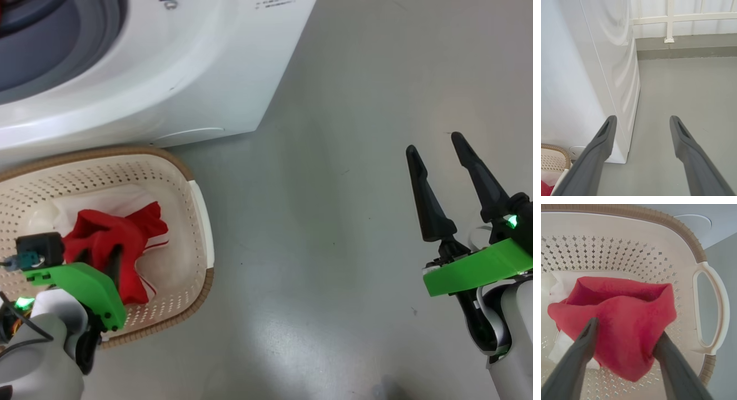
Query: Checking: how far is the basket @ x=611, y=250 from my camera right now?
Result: 0.222 meters
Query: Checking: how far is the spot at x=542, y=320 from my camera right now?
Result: 0.229 meters
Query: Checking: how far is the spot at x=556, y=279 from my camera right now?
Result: 0.240 meters
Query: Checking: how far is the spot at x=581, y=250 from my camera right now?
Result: 0.218 meters
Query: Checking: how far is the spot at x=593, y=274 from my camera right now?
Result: 0.260 meters
